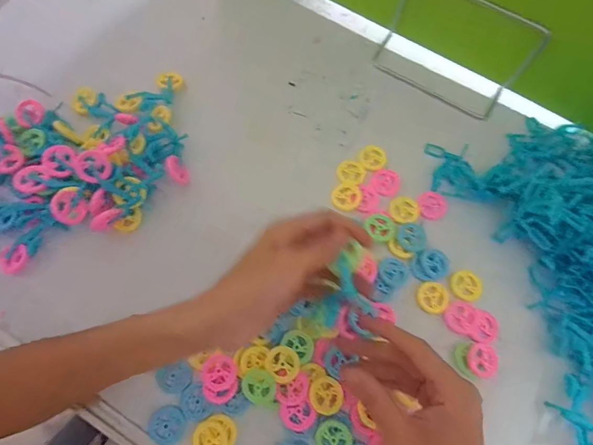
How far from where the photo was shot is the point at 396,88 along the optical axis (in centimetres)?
46.5

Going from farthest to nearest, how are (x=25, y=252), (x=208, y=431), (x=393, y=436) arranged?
(x=25, y=252)
(x=208, y=431)
(x=393, y=436)

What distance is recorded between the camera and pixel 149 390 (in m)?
0.302

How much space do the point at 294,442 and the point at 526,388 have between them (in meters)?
0.219

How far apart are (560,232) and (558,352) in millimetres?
108

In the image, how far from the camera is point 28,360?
246 millimetres

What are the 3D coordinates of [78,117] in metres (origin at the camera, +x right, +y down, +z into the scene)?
(-0.243, -0.117, 0.390)

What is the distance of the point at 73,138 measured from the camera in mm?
354

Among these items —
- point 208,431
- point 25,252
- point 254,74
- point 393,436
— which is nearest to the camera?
point 393,436

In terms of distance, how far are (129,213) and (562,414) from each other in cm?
43.3

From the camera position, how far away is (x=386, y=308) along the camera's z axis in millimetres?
340

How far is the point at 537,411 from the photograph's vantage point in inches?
12.94

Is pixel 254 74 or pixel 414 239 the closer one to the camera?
pixel 414 239

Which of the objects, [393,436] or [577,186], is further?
[577,186]

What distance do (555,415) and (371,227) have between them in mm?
226

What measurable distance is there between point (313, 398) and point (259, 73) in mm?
350

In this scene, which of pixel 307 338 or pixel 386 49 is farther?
pixel 386 49

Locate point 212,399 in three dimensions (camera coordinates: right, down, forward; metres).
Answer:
(-0.072, 0.151, 0.300)

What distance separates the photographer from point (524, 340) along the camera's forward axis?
0.352 metres

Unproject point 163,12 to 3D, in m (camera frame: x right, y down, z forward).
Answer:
(-0.170, -0.267, 0.451)

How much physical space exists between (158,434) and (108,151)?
253 millimetres

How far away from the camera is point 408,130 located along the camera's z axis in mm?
489

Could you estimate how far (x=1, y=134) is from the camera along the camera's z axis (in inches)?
13.50
